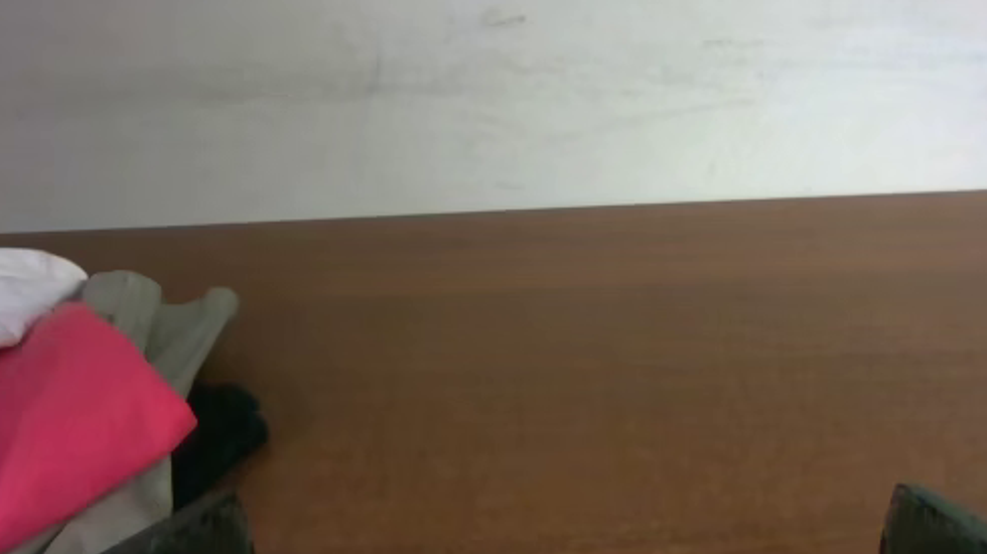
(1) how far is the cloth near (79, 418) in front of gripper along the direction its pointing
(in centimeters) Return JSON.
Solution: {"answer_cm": 15.1}
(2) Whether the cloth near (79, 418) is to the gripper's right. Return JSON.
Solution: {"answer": false}
